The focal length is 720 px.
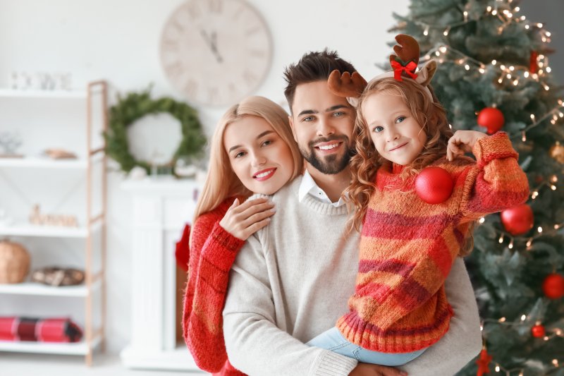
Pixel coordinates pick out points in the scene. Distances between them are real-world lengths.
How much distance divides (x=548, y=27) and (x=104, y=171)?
2.89 m

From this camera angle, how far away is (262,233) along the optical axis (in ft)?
5.63

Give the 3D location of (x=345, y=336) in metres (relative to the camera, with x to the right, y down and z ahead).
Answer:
(0.14, 0.32, 1.55)

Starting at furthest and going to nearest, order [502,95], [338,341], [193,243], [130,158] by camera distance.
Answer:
1. [130,158]
2. [502,95]
3. [193,243]
4. [338,341]

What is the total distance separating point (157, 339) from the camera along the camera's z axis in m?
4.36

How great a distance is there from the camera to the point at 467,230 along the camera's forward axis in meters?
1.56

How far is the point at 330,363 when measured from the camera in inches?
60.9

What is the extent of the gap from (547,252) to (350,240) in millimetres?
1424

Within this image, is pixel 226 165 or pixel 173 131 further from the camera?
pixel 173 131

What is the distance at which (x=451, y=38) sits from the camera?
266 cm

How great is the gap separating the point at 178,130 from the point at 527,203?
2378mm

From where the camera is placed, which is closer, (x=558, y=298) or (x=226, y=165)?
(x=226, y=165)

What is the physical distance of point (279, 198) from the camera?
178 cm

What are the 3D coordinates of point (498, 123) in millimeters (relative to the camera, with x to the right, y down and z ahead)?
(761, -225, 2537)

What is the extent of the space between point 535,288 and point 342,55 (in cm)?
196

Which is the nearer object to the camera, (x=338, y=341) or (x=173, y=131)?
(x=338, y=341)

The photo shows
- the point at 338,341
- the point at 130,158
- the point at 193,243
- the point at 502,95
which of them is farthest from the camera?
the point at 130,158

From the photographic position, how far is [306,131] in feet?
5.53

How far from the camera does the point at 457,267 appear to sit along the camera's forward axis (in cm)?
167

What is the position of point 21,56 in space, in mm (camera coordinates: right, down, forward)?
(-1642, -831, 4555)

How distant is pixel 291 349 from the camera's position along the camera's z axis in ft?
5.17

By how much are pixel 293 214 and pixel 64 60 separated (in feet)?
10.6

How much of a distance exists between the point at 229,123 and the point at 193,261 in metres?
0.36
